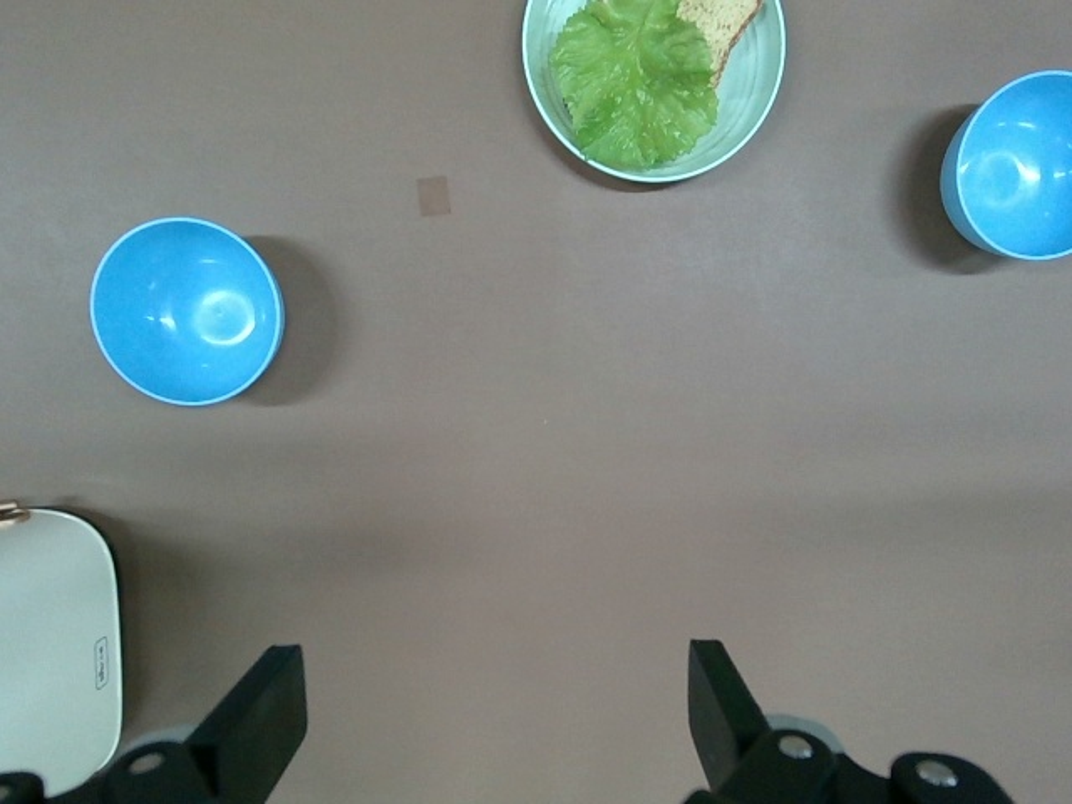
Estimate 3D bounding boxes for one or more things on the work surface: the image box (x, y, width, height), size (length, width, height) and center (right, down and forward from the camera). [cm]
1. blue bowl: [90, 218, 195, 187], [13.0, 13.0, 5.1], [-25.8, -6.9, 49.6] cm

